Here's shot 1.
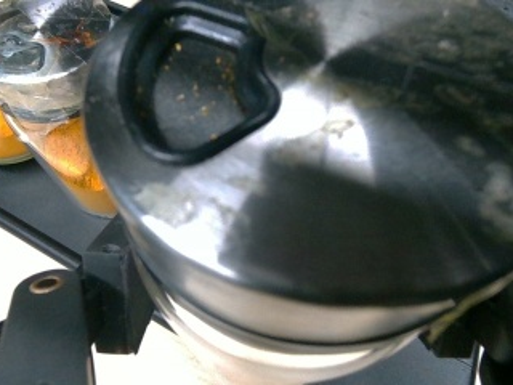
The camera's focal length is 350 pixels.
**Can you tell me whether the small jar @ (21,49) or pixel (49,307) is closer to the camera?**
pixel (49,307)

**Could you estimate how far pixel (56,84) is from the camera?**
11.9 cm

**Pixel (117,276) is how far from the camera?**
7.4 cm

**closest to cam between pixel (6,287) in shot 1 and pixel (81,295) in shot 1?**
pixel (81,295) in shot 1

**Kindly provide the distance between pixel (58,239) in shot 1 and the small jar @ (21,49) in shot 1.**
11.5 cm

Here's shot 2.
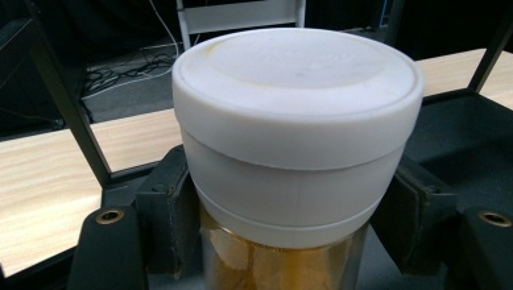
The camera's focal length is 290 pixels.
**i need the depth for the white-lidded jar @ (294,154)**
5.2 cm

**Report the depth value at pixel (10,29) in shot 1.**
12.4 cm

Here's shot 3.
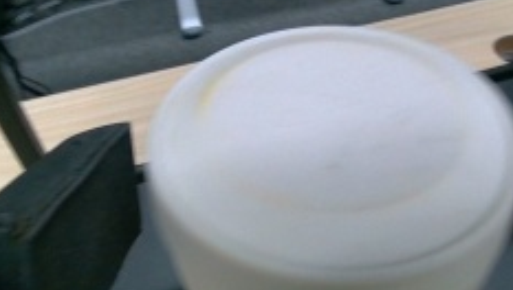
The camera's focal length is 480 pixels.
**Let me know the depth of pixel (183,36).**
162.7 cm

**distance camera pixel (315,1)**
177.7 cm

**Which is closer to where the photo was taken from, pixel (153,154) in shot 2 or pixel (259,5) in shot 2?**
pixel (153,154) in shot 2

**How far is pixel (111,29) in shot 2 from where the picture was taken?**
183.8 cm

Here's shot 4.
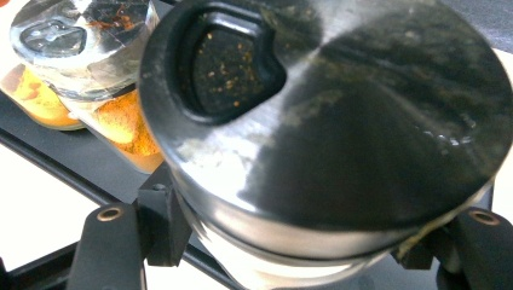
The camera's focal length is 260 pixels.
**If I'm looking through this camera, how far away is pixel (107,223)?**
6.5 cm

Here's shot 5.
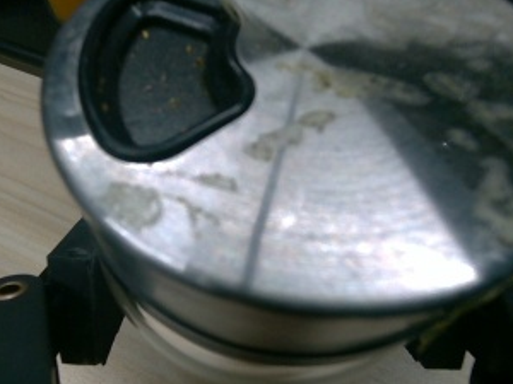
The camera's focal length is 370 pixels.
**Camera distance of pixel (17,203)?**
14.9 cm

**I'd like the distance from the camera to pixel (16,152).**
16.1 cm

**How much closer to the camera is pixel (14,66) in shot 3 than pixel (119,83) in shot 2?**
23.3 cm

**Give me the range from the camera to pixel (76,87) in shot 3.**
144.5 cm

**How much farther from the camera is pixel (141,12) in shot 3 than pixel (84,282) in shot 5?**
170.8 cm

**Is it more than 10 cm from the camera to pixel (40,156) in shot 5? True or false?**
true

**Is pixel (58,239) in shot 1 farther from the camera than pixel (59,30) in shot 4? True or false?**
true

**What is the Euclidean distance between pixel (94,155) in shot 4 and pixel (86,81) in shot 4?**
11.2 cm

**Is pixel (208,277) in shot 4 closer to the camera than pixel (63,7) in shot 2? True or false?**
true

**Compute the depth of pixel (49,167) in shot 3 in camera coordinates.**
8.0 cm

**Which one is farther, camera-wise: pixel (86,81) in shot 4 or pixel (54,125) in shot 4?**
pixel (54,125) in shot 4

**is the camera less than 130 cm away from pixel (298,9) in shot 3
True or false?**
false

